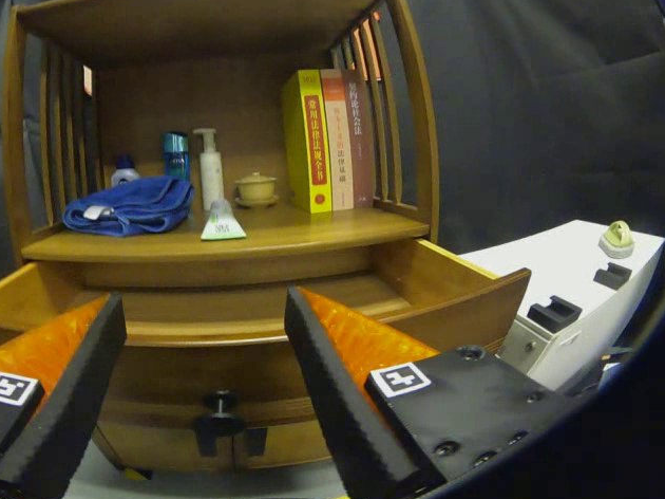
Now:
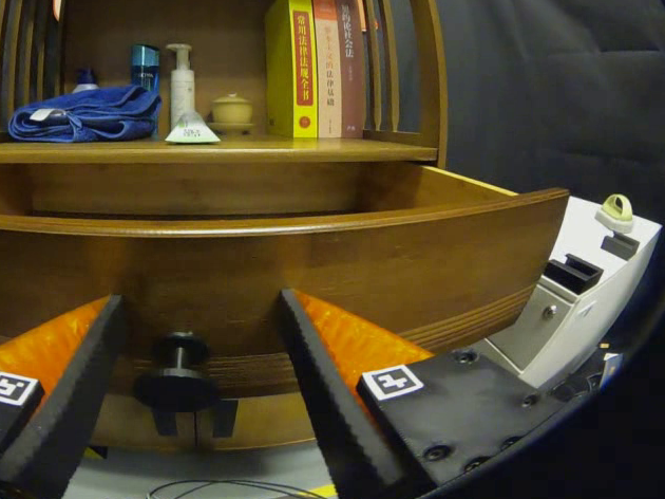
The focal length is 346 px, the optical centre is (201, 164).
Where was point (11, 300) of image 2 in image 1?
[116, 387]
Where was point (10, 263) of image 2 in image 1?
[117, 368]
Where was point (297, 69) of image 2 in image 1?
[311, 151]
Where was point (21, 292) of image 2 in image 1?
[124, 383]
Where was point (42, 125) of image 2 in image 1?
[95, 221]
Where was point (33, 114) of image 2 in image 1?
[85, 212]
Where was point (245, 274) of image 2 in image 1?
[270, 367]
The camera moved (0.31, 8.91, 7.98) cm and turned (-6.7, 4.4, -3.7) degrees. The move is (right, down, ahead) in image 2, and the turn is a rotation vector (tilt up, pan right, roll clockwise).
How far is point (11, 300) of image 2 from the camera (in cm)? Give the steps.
Same point in image 1: (116, 387)
Lens distortion: too large to triangulate
Estimated depth ~ 14.7 cm
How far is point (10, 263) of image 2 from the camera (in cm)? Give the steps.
Same point in image 1: (117, 368)
Lens distortion: too large to triangulate
Estimated depth ~ 14.4 cm
